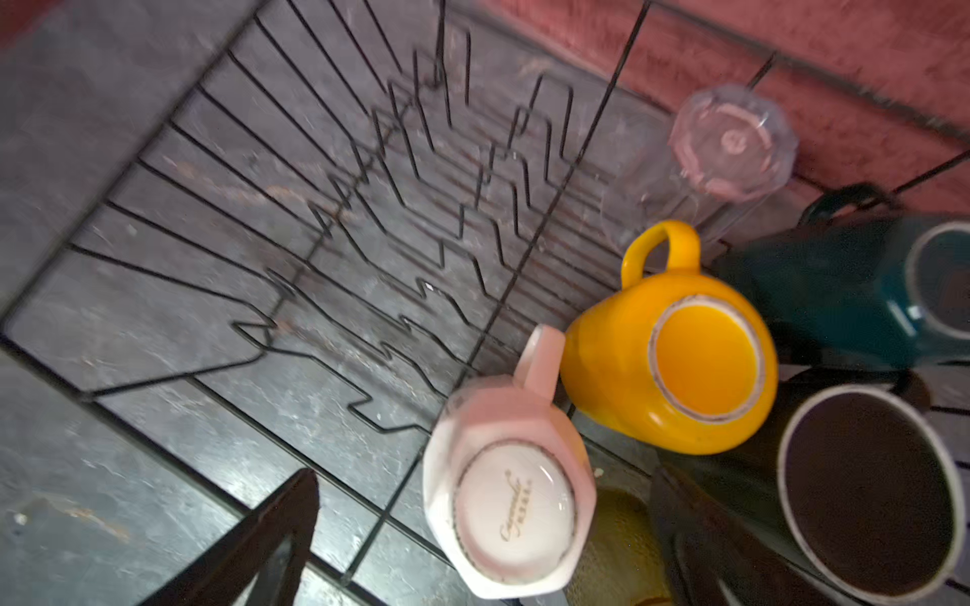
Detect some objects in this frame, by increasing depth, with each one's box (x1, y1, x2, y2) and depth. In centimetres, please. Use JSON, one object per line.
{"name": "white mug", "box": [423, 325, 596, 599], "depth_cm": 12.6}
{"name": "yellow mug", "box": [560, 221, 778, 454], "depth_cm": 15.0}
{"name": "clear glass cup", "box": [601, 84, 798, 254], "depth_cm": 18.6}
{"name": "black wire dish rack", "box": [0, 0, 964, 603], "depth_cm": 29.6}

